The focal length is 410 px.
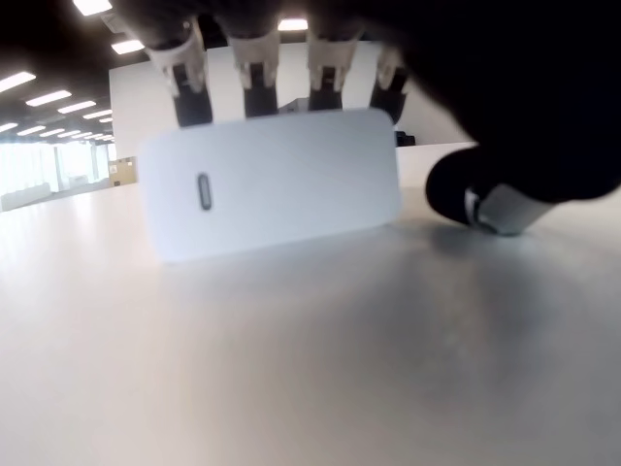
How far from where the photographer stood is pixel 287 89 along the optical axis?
5.831 m

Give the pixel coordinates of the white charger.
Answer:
(273, 185)
